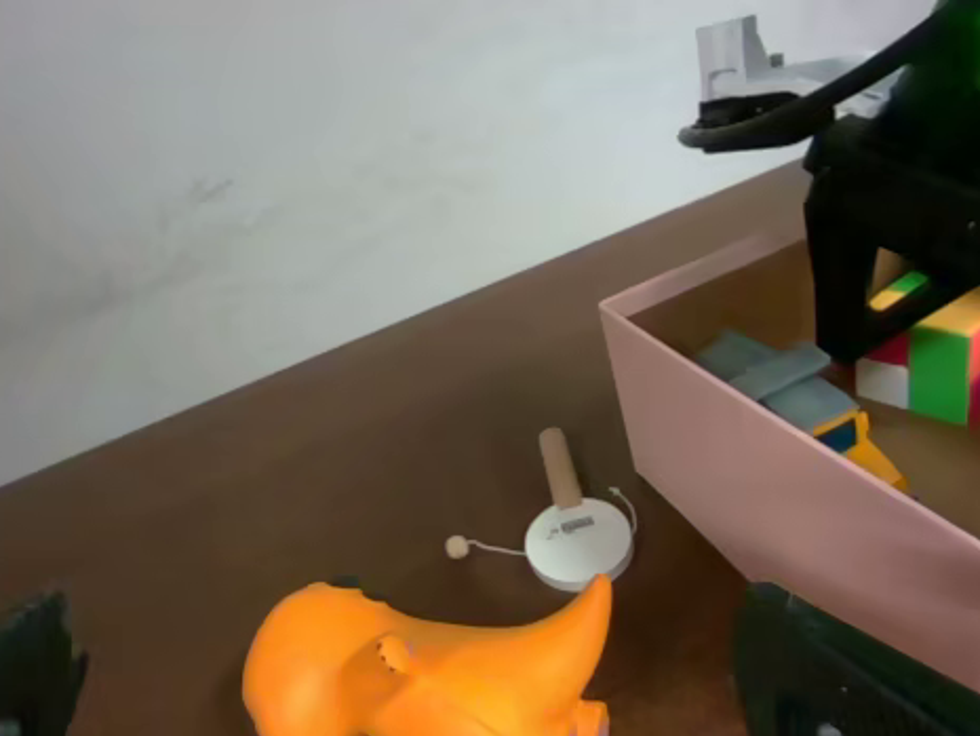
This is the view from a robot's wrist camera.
### In 3D, how far are the fingertips from the orange toy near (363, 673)? Report lengths in centimeters.
15.7 centimeters.

### In 3D, how far are the fingertips from the box near (945, 570)? Report lengths in centimeters.
16.1 centimeters.

### In 3D, how far are the fingertips from the white disc? Report lengths in centimeters.
24.6 centimeters.

